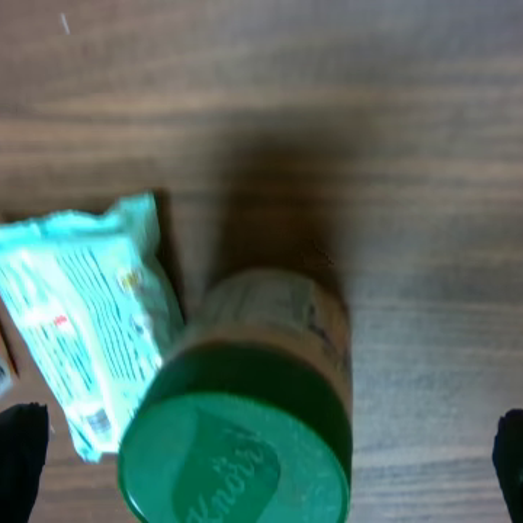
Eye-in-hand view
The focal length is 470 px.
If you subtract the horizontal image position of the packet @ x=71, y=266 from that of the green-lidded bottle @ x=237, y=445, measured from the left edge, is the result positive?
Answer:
yes
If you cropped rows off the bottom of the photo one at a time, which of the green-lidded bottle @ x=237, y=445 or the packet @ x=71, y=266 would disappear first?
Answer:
the green-lidded bottle
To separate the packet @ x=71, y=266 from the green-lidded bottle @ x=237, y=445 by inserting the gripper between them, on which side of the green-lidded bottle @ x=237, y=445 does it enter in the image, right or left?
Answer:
left
